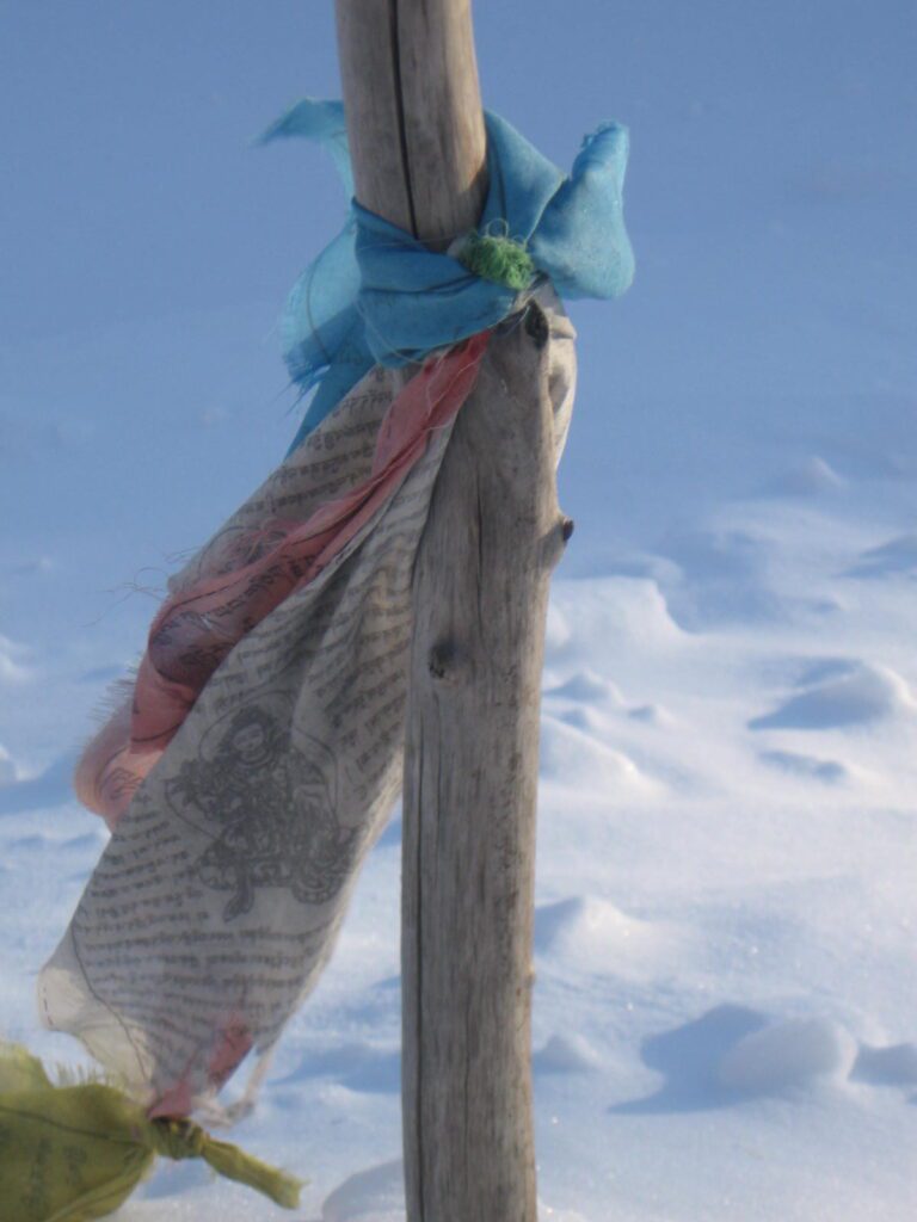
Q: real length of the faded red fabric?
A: 25.8 centimetres
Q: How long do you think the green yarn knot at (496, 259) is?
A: 3.2 centimetres
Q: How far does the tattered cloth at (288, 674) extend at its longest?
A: 43.0 centimetres
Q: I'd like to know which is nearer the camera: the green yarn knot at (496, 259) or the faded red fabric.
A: The green yarn knot
